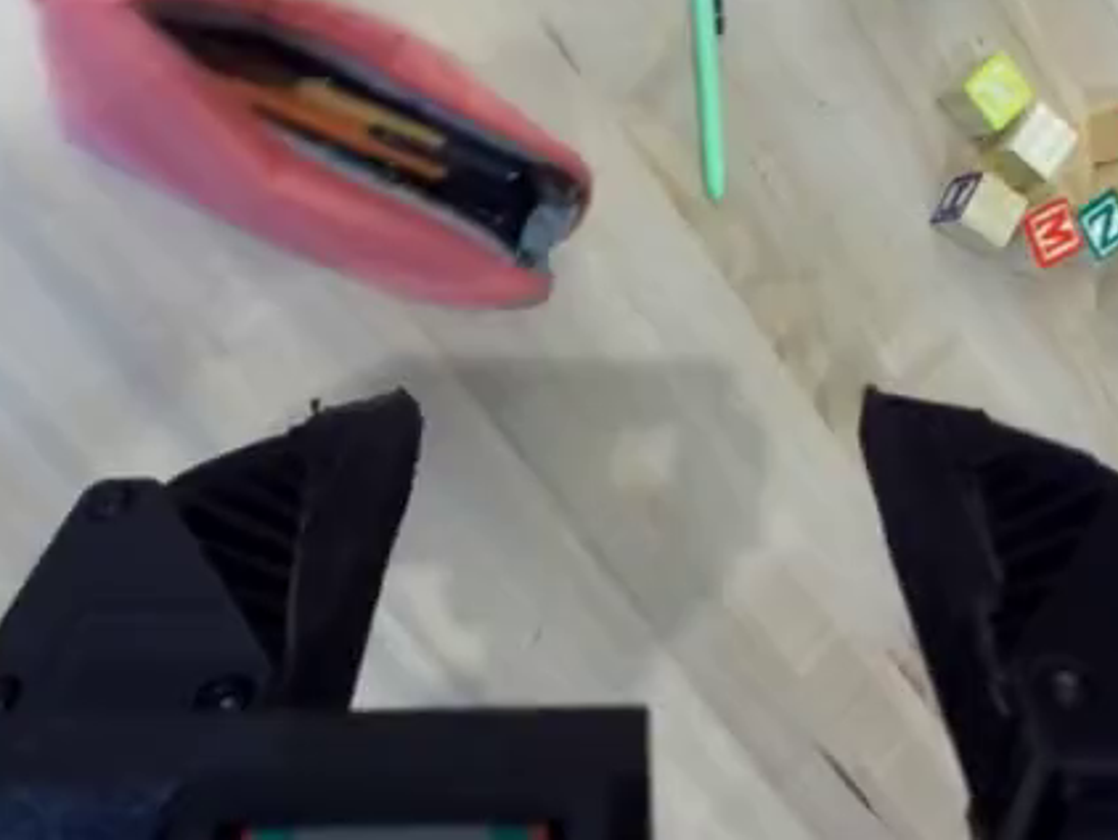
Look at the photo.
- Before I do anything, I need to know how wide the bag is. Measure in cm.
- It measures about 10.0 cm.
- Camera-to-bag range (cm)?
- Roughly 36.3 cm from the viewpoint.
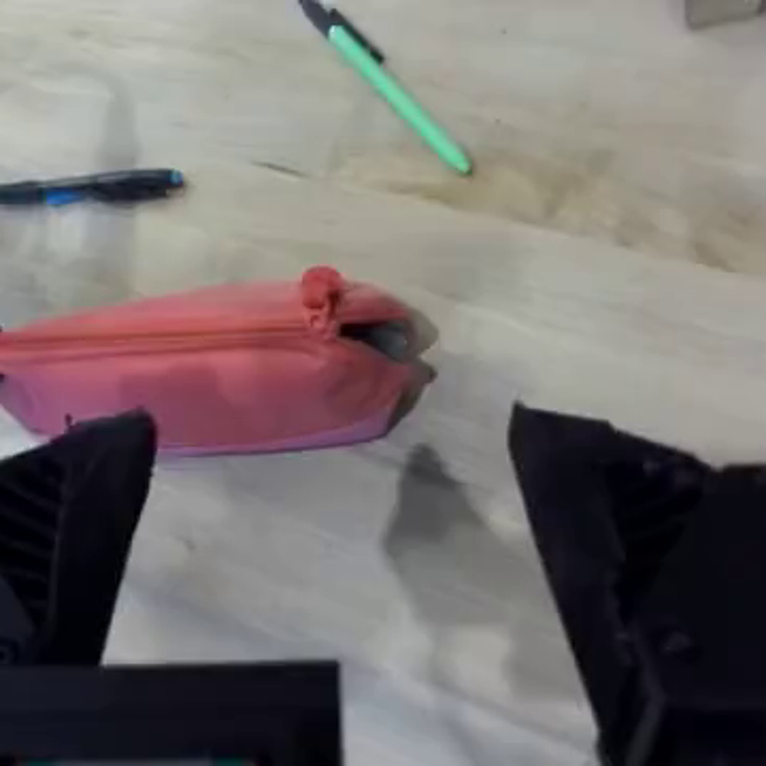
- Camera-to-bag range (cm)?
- Roughly 33.4 cm from the viewpoint.
